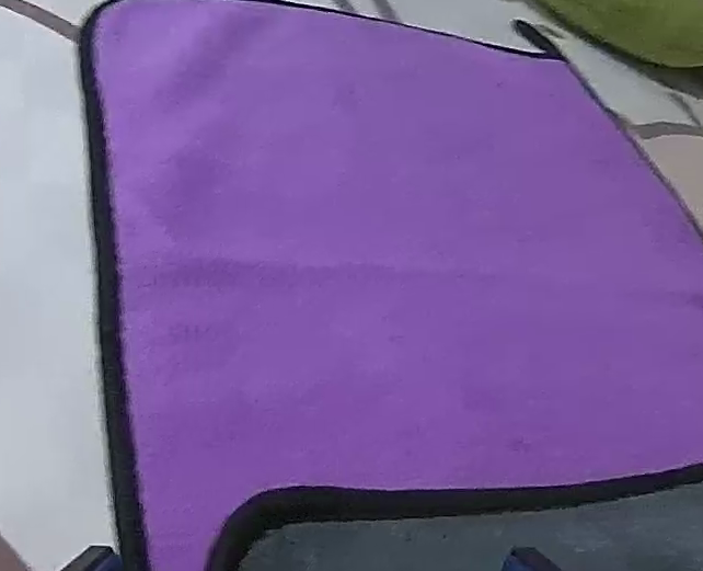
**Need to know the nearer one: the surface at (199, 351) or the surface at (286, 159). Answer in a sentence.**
The surface at (199, 351) is nearer.

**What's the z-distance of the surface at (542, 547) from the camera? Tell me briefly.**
Around 20.6 cm.

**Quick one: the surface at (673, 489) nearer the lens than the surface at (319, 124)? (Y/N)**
Y

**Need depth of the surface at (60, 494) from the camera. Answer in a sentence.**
The depth is 18.6 cm.

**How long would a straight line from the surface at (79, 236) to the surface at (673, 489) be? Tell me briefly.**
~20.7 cm

